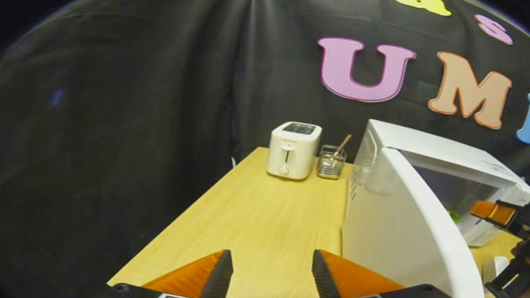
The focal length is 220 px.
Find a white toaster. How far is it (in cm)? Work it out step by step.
Position in the image: (294, 140)
Edge pixels: (269, 145), (315, 154)
Size in the image = sqrt((315 - 269)^2 + (154 - 145)^2) = 47 px
Actual size ≈ 12.8 cm
Distance from the camera = focal length * actual size / size in the image = 220 * 12.8 / 47 = 59.9 cm
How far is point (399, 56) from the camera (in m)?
0.53
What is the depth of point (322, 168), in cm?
65.4
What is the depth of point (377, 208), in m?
0.29
